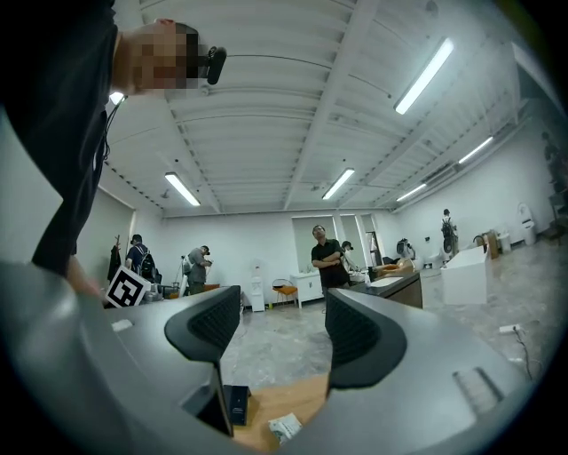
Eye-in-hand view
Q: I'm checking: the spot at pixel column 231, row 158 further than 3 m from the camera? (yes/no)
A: no
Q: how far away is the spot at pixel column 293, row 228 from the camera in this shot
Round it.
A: 4.0 m
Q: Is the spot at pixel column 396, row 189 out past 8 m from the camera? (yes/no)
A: no
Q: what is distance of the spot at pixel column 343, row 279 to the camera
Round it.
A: 1.6 m
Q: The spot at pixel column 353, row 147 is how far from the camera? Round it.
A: 2.0 m
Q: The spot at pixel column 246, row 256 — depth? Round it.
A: 3.4 m
